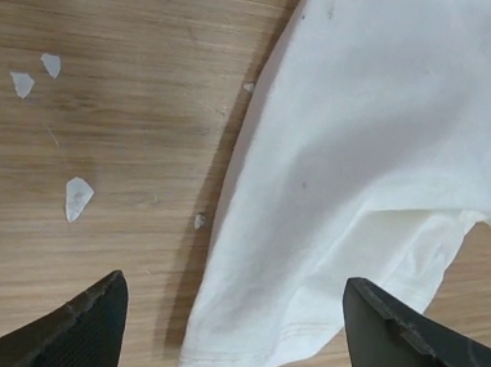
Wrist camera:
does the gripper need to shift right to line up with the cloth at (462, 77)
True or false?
true
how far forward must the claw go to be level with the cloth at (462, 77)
82 millimeters
